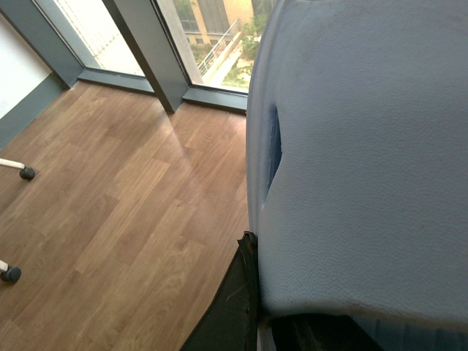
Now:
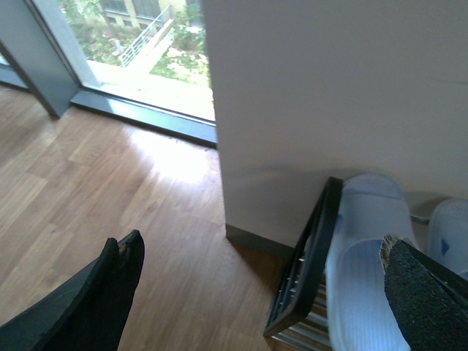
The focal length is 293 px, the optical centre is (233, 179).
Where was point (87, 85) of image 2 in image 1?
[195, 83]
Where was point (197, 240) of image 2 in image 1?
hidden
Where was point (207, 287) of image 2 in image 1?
hidden
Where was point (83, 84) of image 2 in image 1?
[192, 82]
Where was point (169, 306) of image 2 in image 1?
hidden
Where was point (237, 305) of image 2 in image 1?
hidden
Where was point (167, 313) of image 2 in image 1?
hidden
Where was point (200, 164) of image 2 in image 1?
hidden
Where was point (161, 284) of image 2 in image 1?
hidden
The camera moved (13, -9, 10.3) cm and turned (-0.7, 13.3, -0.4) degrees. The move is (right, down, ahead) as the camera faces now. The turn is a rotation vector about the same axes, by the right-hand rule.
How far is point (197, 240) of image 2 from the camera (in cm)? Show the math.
Same point in image 1: hidden, so can't triangulate
Depth by eye ~ 89.7 cm
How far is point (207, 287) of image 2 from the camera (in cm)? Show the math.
Same point in image 1: hidden, so can't triangulate
Depth by eye ~ 81.9 cm
